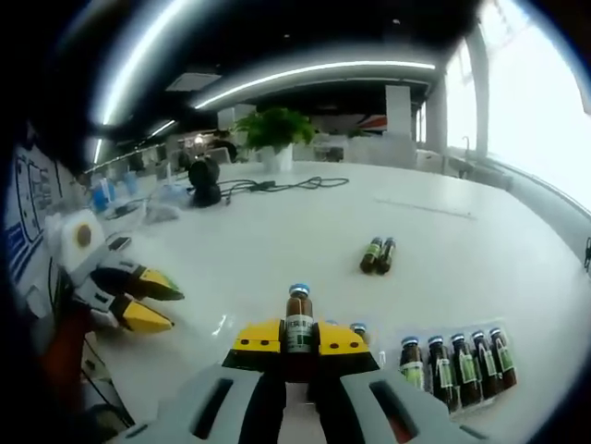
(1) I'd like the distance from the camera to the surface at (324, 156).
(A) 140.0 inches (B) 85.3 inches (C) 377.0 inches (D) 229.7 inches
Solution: A
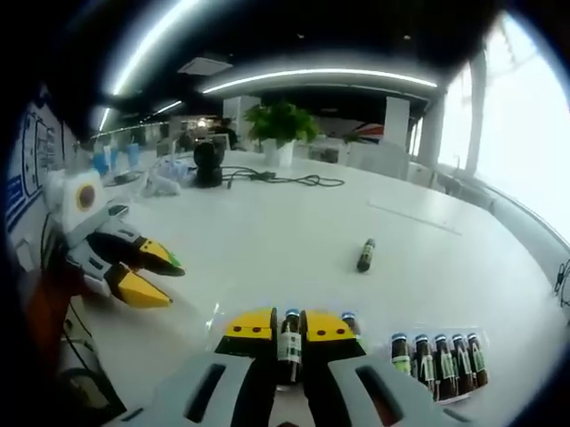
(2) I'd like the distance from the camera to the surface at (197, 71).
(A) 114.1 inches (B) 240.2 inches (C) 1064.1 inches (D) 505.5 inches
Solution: A
